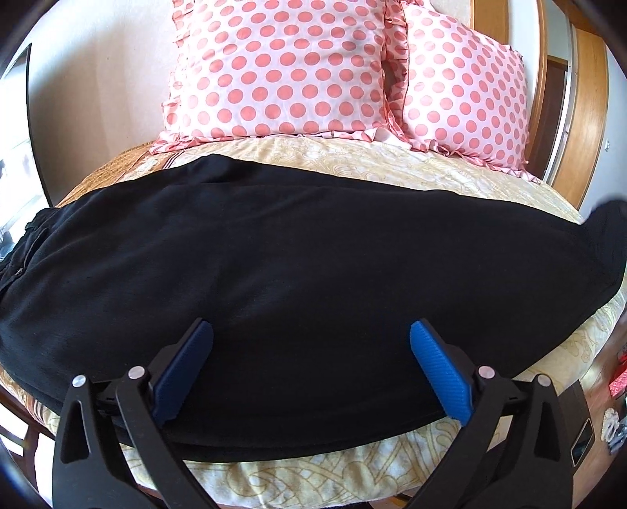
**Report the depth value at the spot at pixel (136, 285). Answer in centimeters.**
Around 12.3cm.

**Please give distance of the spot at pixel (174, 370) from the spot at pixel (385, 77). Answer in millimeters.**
Around 607mm.

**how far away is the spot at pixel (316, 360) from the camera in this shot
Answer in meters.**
Around 0.103m.

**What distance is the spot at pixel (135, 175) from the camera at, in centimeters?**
Around 28.1cm.

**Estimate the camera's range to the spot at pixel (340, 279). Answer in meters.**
Around 0.141m.

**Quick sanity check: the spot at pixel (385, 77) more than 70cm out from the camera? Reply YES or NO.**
NO.

